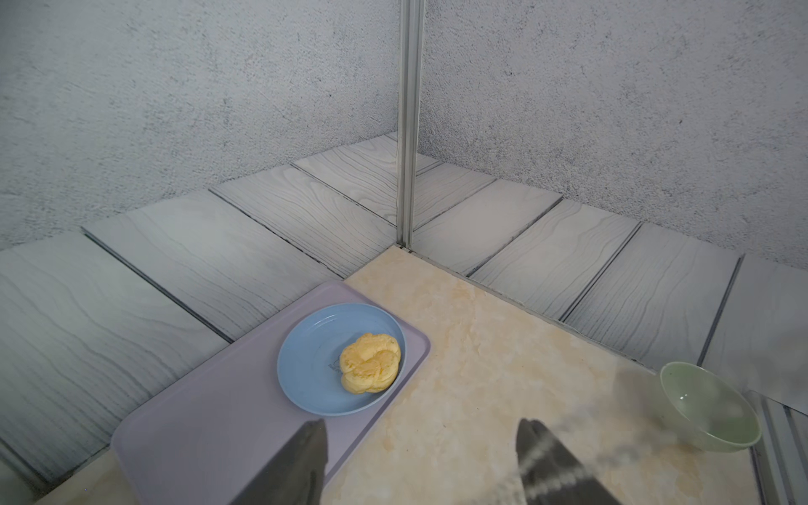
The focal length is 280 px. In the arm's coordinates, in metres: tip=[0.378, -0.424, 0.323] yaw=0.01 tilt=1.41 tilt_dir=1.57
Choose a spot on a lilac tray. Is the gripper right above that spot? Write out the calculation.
Lilac tray: at (198, 440)
Where the gripper would land: below the picture
Gap right in the picture ≈ -0.254 m
Gap up in the picture ≈ 0.121 m
Picture right, in the arm's axes = (cos(yaw), sin(yaw)) = (cos(0.01), sin(0.01)) = (1.000, 0.010)
Picture up, in the arm's axes = (-sin(yaw), cos(yaw)) = (-0.010, 1.000)
Move = gap right × picture right + gap up × picture up = -0.254 × (1.000, 0.010) + 0.121 × (-0.010, 1.000) = (-0.255, 0.118) m
New position = tip + move = (0.378, -0.424) + (-0.255, 0.118) = (0.123, -0.306) m
Distance to move = √((-0.255)² + 0.118²) = 0.281 m
Lined up (within 0.02 m)? 0.281 ≥ 0.02, so no
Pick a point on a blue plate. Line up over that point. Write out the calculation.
Blue plate: at (309, 374)
Where the gripper would land: below the picture
Gap right in the picture ≈ -0.137 m
Gap up in the picture ≈ 0.209 m
Picture right, in the arm's axes = (cos(yaw), sin(yaw)) = (cos(0.01), sin(0.01)) = (1.000, 0.010)
Picture up, in the arm's axes = (-sin(yaw), cos(yaw)) = (-0.010, 1.000)
Move = gap right × picture right + gap up × picture up = -0.137 × (1.000, 0.010) + 0.209 × (-0.010, 1.000) = (-0.139, 0.208) m
New position = tip + move = (0.378, -0.424) + (-0.139, 0.208) = (0.239, -0.216) m
Distance to move = √((-0.139)² + 0.208²) = 0.250 m
Lined up already (within 0.02 m)? 0.250 ≥ 0.02, so no
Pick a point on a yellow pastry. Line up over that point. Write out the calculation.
Yellow pastry: at (371, 356)
Where the gripper would land: below the picture
Gap right in the picture ≈ -0.045 m
Gap up in the picture ≈ 0.223 m
Picture right, in the arm's axes = (cos(yaw), sin(yaw)) = (cos(0.01), sin(0.01)) = (1.000, 0.010)
Picture up, in the arm's axes = (-sin(yaw), cos(yaw)) = (-0.010, 1.000)
Move = gap right × picture right + gap up × picture up = -0.045 × (1.000, 0.010) + 0.223 × (-0.010, 1.000) = (-0.047, 0.223) m
New position = tip + move = (0.378, -0.424) + (-0.047, 0.223) = (0.331, -0.201) m
Distance to move = √((-0.047)² + 0.223²) = 0.228 m
Lined up already (within 0.02 m)? 0.228 ≥ 0.02, so no
